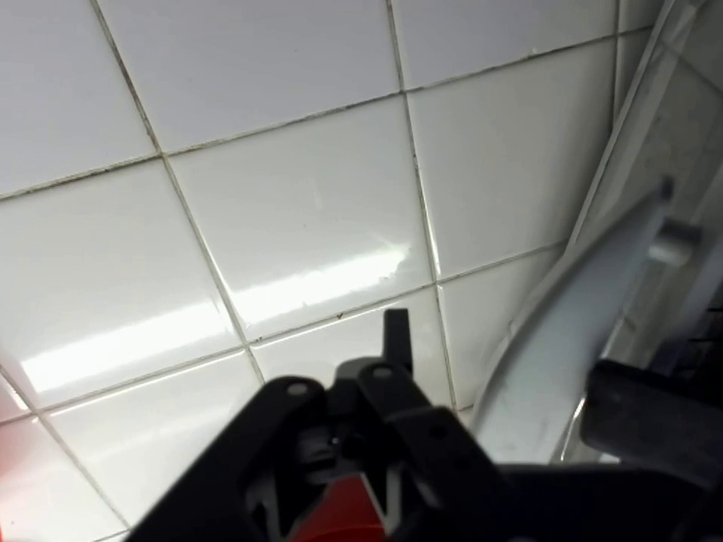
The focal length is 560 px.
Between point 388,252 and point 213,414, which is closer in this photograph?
point 388,252

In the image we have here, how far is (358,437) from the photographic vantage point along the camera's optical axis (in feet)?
0.39

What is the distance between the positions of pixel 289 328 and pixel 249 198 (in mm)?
81

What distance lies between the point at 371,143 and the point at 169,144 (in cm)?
9.1

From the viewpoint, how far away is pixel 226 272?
0.932ft

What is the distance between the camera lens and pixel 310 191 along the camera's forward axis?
27.2 cm

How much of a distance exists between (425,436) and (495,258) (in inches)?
9.44

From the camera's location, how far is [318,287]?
0.992 ft

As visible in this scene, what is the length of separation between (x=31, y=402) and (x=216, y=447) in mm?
246

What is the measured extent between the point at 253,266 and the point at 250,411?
0.18 metres

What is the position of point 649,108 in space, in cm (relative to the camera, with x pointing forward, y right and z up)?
(26.4, 14.0, 7.9)

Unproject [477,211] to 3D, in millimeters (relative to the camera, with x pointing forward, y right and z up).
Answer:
(301, 64, 33)

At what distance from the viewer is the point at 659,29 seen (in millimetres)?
260

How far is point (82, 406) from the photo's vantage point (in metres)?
0.31

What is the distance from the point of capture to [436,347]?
348mm

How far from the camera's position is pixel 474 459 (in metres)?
0.09

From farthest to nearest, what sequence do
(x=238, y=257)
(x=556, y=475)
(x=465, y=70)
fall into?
1. (x=238, y=257)
2. (x=465, y=70)
3. (x=556, y=475)

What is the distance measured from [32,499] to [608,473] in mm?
345

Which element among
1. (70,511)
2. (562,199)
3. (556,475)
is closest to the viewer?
(556,475)

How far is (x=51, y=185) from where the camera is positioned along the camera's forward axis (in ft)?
0.80

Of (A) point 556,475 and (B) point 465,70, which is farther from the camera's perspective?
(B) point 465,70

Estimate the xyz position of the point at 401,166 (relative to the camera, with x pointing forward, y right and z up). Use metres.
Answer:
(0.277, 0.020, 0.052)

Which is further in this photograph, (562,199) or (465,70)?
(562,199)
